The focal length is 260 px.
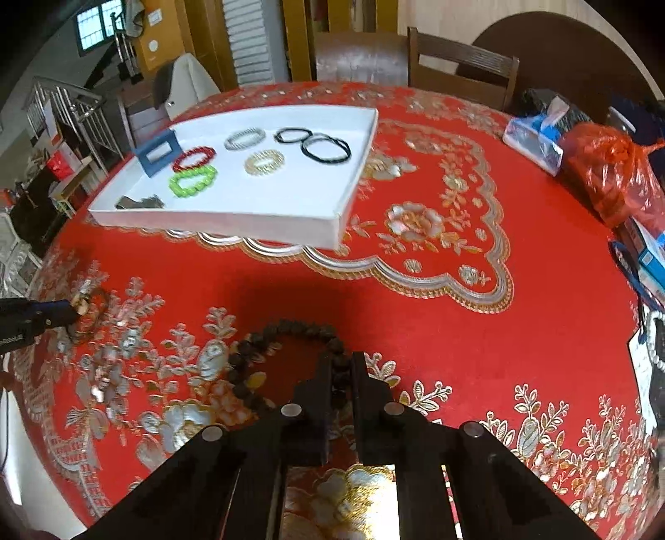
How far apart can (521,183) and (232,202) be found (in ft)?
1.07

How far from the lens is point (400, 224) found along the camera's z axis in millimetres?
193

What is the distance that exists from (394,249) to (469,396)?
0.11m

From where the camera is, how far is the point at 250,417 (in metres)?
0.13

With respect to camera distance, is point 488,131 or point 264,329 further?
point 488,131

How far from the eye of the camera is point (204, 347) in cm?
14.9

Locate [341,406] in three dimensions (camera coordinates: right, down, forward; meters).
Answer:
(0.003, 0.058, 0.124)

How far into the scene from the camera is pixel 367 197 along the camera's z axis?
0.21 m

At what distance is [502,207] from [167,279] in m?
0.32

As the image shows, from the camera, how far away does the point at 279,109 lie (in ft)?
0.88

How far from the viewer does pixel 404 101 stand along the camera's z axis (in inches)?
13.90

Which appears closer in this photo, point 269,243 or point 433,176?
point 269,243

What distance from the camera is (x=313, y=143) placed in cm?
26.0

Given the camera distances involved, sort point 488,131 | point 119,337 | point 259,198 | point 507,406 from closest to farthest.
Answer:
point 507,406, point 119,337, point 259,198, point 488,131

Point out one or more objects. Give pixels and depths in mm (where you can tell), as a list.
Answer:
- metal stair railing (70, 111)
- white-draped chair (187, 82)
- round tabletop (416, 316): 154 mm
- small window (93, 29)
- orange-red plastic bag (611, 170)
- dark wooden chair (461, 62)

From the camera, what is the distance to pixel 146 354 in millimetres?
145

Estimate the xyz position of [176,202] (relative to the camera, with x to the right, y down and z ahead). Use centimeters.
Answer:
(-17.0, -9.8, 22.3)

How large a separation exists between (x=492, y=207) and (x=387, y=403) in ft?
0.72
